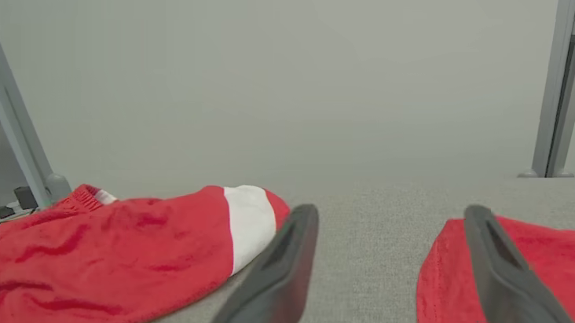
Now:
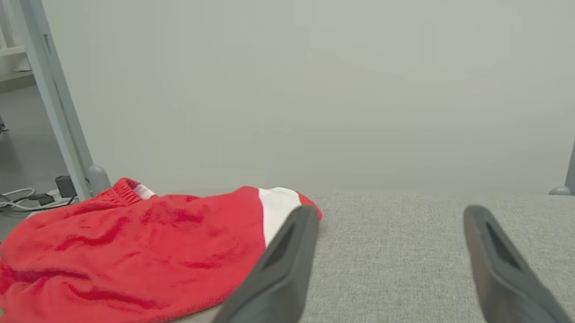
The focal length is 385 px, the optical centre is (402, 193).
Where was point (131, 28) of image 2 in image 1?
[83, 29]
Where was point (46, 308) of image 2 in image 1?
[8, 321]
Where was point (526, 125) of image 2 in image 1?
[492, 111]
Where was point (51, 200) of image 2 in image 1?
[11, 212]
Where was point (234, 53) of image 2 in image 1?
[193, 50]
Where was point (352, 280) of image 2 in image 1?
[322, 273]
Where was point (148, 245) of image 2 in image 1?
[111, 251]
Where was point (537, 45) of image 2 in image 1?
[498, 31]
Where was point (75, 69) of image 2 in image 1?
[26, 74]
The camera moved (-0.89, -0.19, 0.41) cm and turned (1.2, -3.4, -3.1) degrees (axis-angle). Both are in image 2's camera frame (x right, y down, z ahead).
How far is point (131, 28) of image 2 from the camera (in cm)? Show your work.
Match in image 1: (83, 29)
Lens distortion: too large to triangulate
Estimated depth ≈ 67.0 cm
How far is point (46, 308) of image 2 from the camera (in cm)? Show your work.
Match in image 1: (8, 321)
Lens distortion: too large to triangulate
Estimated depth ≈ 24.9 cm
